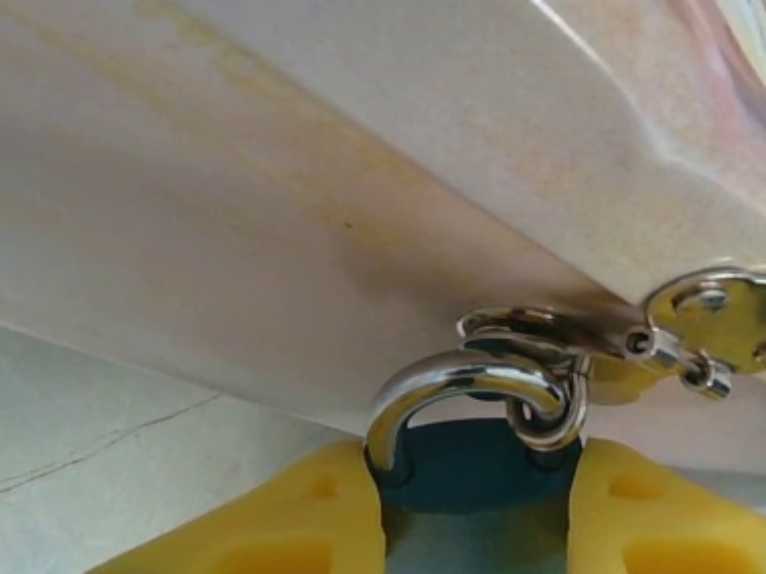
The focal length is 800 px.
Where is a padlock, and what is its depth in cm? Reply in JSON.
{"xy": [475, 491], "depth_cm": 8.6}
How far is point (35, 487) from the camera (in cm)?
13.5
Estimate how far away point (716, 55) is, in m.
0.063
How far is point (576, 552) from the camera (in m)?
0.068
